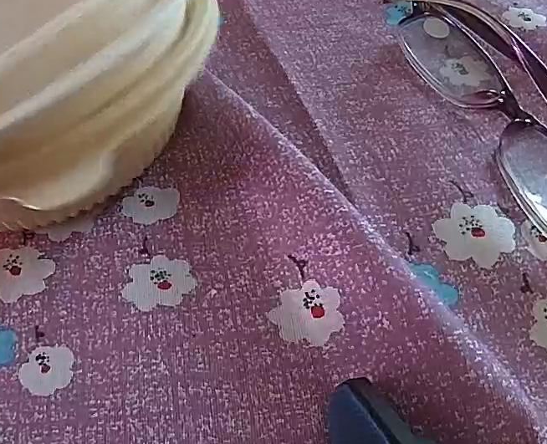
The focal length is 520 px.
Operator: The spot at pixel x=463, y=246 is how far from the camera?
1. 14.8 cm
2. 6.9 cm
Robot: 1.
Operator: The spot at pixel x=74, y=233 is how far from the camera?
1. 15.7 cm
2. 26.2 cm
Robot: 1.
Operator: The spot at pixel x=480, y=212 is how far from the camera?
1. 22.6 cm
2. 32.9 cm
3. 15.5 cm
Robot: 3.
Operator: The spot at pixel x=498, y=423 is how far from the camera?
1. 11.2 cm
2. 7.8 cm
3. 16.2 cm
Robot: 1.
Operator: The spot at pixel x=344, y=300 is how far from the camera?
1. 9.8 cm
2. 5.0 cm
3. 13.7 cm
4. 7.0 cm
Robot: 3.
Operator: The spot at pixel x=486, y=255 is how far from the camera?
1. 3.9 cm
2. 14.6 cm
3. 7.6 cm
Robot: 2.
